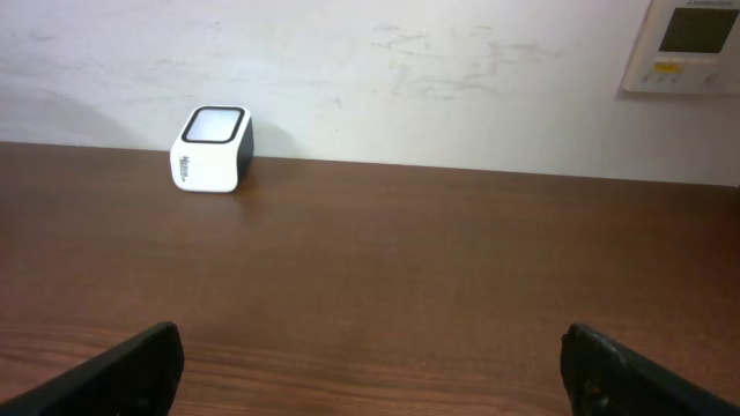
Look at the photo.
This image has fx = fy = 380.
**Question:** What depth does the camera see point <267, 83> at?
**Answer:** 22.8 inches

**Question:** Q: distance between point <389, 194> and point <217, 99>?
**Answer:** 12.5 inches

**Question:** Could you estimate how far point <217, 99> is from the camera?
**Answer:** 23.5 inches

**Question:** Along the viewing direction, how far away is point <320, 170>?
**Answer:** 23.4 inches

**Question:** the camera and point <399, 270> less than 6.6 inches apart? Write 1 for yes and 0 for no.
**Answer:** 0

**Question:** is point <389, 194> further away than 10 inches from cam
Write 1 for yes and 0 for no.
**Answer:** 1

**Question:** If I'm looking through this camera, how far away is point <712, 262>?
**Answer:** 16.6 inches

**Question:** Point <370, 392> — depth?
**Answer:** 10.5 inches

